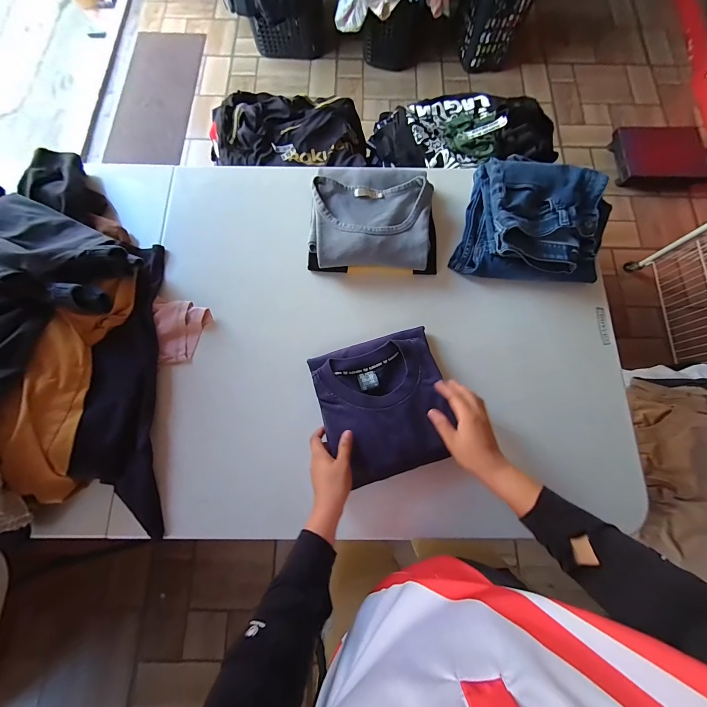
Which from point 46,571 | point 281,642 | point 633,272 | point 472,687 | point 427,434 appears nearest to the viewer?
point 472,687

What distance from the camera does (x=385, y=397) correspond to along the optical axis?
20.31 inches

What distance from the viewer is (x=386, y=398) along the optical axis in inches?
20.27

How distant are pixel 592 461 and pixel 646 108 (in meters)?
2.309

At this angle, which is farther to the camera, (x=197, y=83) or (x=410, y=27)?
(x=197, y=83)

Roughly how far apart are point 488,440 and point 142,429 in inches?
21.91

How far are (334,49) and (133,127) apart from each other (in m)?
1.176

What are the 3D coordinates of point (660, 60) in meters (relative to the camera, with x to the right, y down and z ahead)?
(1.751, -1.676, 1.756)

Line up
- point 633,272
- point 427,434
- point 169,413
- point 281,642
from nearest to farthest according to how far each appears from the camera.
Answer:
point 281,642 < point 427,434 < point 169,413 < point 633,272

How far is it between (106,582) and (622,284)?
2481 millimetres

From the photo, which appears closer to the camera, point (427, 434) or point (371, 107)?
point (427, 434)

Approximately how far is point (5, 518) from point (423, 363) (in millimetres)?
650

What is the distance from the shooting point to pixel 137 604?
3.580 ft

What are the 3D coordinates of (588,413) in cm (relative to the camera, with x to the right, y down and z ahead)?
(46.3, 11.8, 60.8)

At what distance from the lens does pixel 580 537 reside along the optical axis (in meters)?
0.333

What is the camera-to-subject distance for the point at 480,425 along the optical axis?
1.439 ft

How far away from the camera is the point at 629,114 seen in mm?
1794

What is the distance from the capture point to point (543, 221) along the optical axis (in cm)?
57.7

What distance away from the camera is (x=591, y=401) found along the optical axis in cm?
60.1

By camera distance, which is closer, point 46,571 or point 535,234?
point 535,234

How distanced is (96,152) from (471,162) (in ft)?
5.960

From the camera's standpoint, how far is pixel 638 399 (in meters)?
0.819

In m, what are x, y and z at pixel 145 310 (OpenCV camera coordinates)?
(-0.385, -0.080, 0.571)
